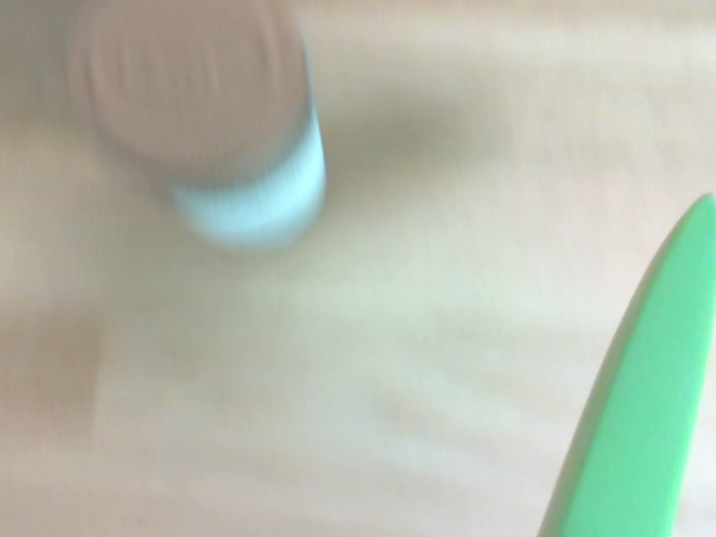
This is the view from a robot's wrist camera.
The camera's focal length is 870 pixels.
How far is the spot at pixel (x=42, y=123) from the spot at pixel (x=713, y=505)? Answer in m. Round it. That's roughly 0.24 meters.
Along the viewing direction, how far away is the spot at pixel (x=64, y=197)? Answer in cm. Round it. The camera is 28 centimeters from the spot at pixel (x=64, y=197).
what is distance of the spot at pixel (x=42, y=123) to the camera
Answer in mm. Around 278 millimeters.
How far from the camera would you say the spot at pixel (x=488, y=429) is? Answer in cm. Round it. It's roughly 27 centimeters from the lens.
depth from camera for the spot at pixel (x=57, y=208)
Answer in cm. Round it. The camera is 28 centimeters from the spot at pixel (x=57, y=208).
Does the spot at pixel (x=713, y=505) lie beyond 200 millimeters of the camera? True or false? True.
